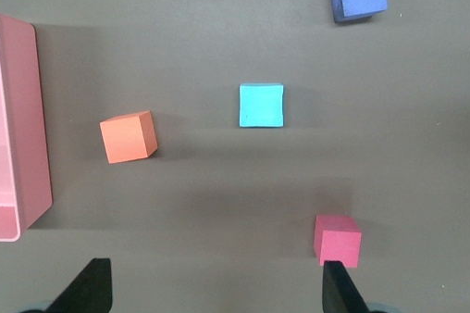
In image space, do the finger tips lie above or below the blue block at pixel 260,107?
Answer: below
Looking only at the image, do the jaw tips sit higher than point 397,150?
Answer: no
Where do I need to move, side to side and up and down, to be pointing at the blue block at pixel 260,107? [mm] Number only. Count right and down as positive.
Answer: [36, -67]
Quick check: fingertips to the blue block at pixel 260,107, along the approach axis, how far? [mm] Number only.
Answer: 345
